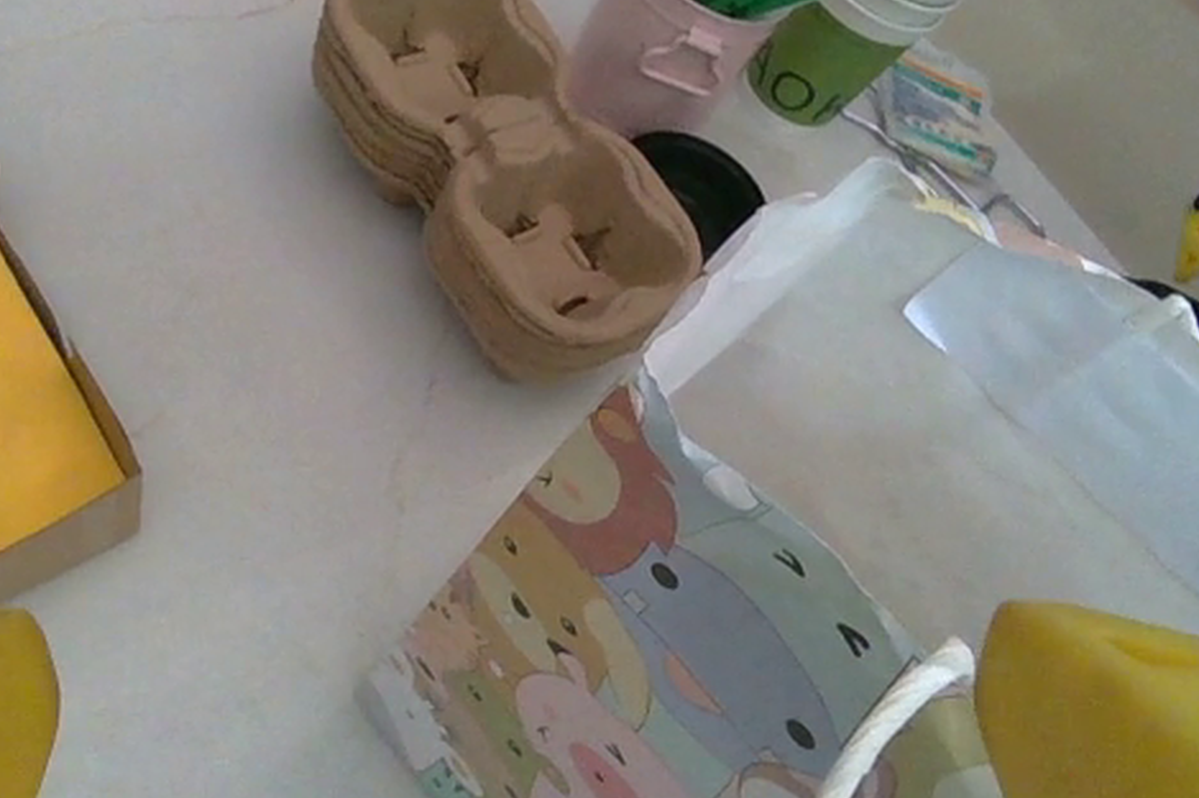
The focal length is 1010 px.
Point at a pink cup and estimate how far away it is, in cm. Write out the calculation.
Location: (658, 57)
Endpoints: (594, 12), (719, 96)
Size in pixels = √((719 - 594)² + (96 - 12)²) = 151 px
Physical size ≈ 8.1 cm
Depth = focal length × physical size / size in pixels = 1010 × 8.1 / 151 = 54.2 cm
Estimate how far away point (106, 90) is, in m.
0.49
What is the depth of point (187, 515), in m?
0.40
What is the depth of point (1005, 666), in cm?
8.9
